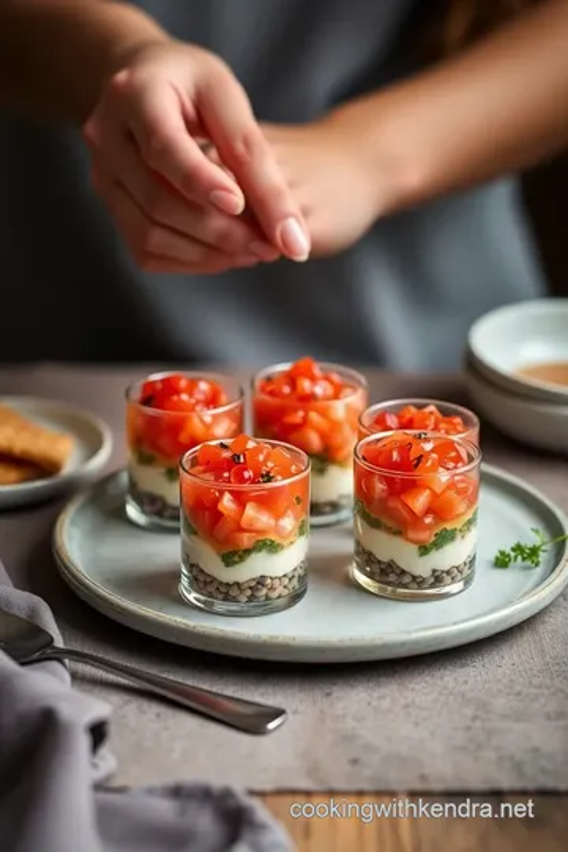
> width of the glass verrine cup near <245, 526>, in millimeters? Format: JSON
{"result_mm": 55}
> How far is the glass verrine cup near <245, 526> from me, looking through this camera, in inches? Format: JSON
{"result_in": 34.1}
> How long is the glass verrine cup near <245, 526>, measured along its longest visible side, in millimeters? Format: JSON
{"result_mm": 77}
